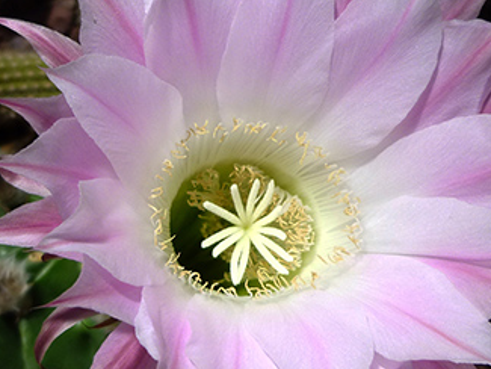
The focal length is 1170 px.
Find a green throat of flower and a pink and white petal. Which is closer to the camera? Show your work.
Green throat of flower: pixel (251, 210), depth ≈ 21.9 cm
Pink and white petal: pixel (467, 164), depth ≈ 19.0 cm
Comparison: 19.0 < 21.9
Answer: pink and white petal
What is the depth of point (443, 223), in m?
0.19
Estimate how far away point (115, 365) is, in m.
0.18
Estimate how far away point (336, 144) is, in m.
0.21
